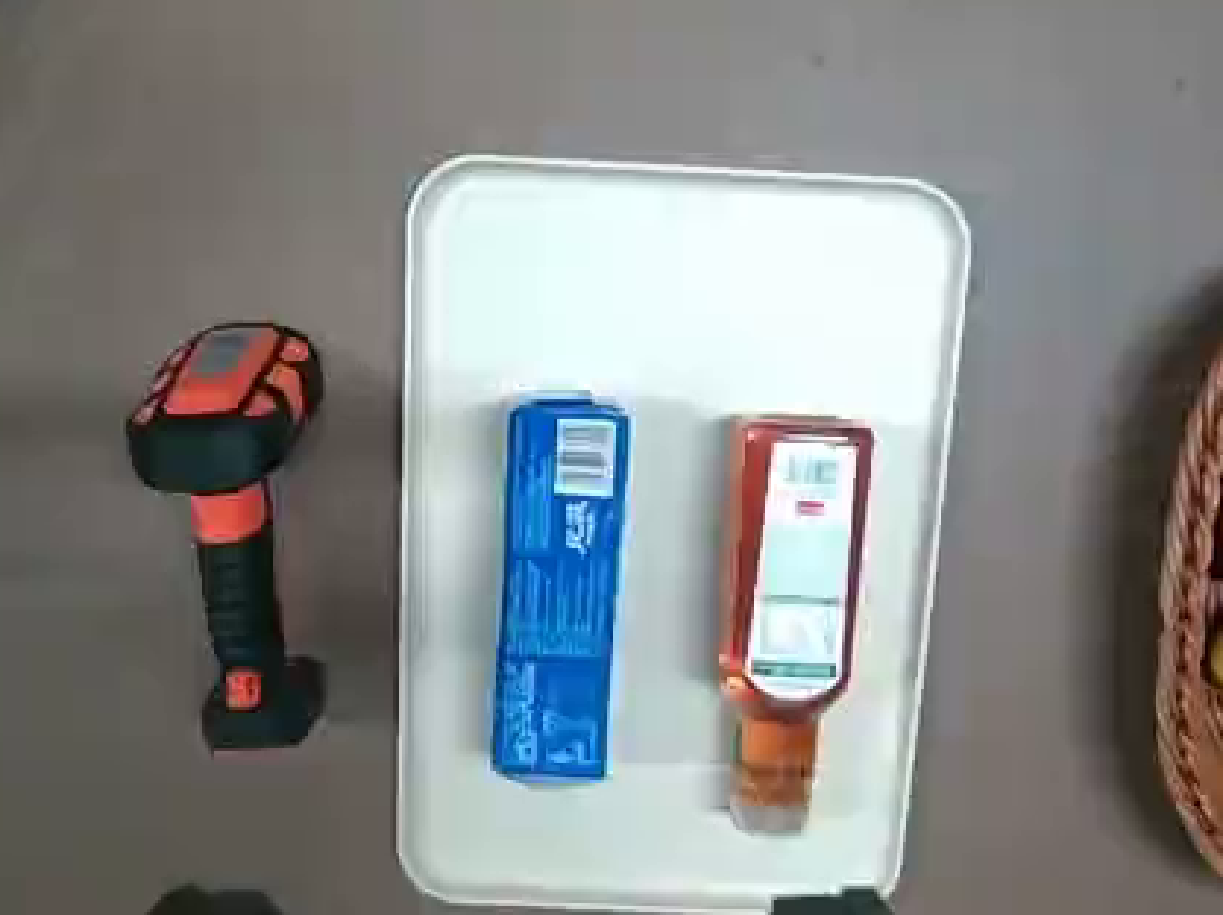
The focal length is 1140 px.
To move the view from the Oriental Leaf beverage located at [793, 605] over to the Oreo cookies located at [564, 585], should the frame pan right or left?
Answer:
Left
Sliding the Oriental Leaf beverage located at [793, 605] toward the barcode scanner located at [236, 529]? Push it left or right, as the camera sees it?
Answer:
Left
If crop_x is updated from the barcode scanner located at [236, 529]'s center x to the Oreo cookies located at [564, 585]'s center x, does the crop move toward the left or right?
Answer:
Right
